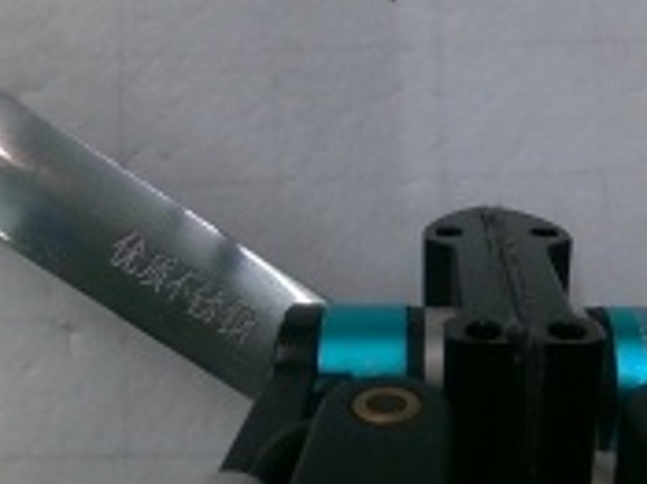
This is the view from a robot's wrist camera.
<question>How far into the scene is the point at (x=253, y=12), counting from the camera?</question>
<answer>about 0.121 m</answer>
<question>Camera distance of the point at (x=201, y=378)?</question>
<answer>about 0.120 m</answer>
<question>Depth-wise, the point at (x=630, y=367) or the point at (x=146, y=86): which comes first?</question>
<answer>the point at (x=630, y=367)</answer>
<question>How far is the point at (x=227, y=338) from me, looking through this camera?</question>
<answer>about 0.111 m</answer>
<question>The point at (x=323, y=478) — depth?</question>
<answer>about 0.058 m</answer>
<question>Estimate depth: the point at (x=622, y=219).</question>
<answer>about 0.113 m</answer>
